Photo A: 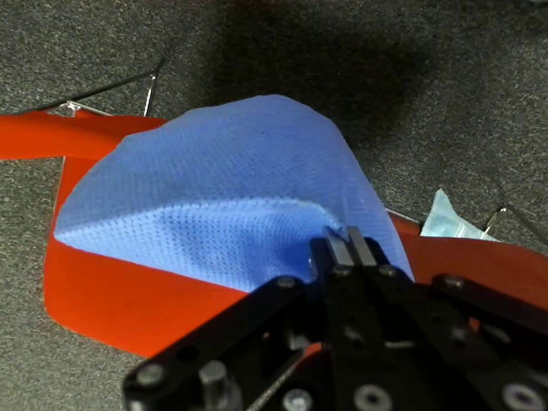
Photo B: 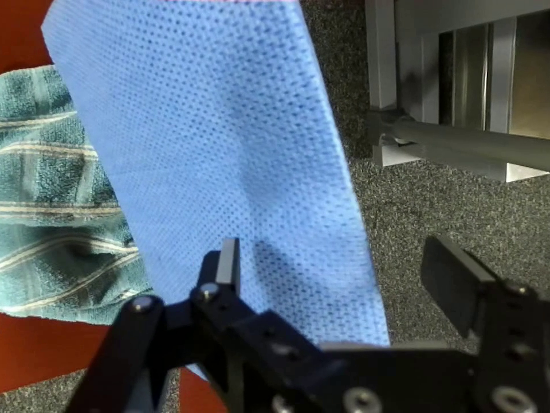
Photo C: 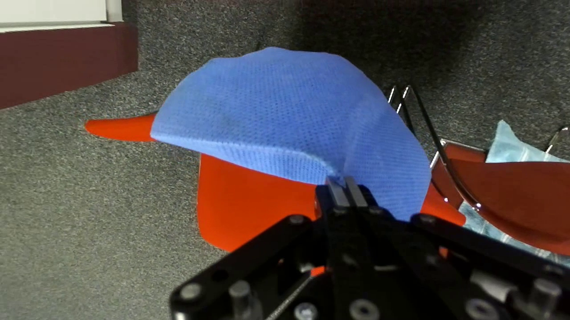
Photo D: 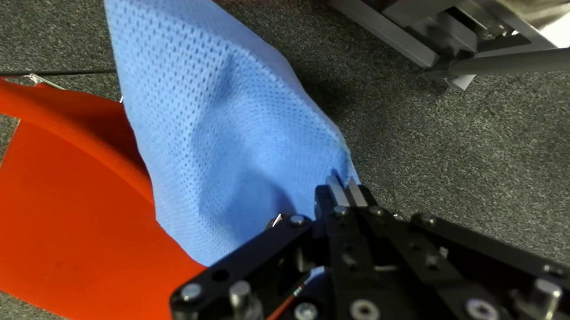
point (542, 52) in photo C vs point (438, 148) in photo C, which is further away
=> Point (542, 52) in photo C.
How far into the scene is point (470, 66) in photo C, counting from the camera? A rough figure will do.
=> ~0.91 m.
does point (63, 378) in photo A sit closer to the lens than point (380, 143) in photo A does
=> No.
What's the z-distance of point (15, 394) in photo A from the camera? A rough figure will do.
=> ~1.44 m.
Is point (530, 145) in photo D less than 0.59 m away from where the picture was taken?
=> No.
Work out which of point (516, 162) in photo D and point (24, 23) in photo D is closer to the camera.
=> Point (24, 23) in photo D.
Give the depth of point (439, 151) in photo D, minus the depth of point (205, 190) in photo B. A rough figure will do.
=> 0.85 m.
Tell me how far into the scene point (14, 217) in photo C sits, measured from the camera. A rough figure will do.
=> ~1.70 m.
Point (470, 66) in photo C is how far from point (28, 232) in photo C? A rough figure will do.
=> ~2.26 m.
